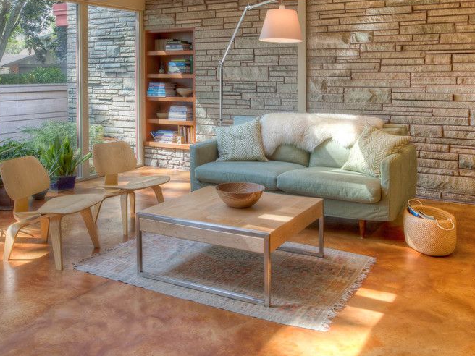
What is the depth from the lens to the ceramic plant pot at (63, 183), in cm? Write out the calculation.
Edge pixels: (50, 185), (75, 182)
True size across the view ≈ 26.8 cm
Apparent size = sqrt((75 - 50)^2 + (185 - 182)^2) = 25 px
Focal length ≈ 560 px
Distance = focal length * true size / apparent size = 560 * 26.8 / 25 = 600.3 cm
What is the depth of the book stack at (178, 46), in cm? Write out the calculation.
Edge pixels: (164, 45), (192, 45)
True size across the view ≈ 34.8 cm
Apparent size = 192 - 164 = 28 px
Distance = focal length * true size / apparent size = 560 * 34.8 / 28 = 696.0 cm
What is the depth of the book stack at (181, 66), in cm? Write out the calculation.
Edge pixels: (167, 66), (192, 66)
True size across the view ≈ 31.2 cm
Apparent size = 192 - 167 = 25 px
Distance = focal length * true size / apparent size = 560 * 31.2 / 25 = 698.9 cm
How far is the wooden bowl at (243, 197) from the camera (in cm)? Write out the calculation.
Edge pixels: (215, 188), (265, 188)
True size across the view ≈ 31.0 cm
Apparent size = 265 - 215 = 50 px
Distance = focal length * true size / apparent size = 560 * 31.0 / 50 = 347.2 cm
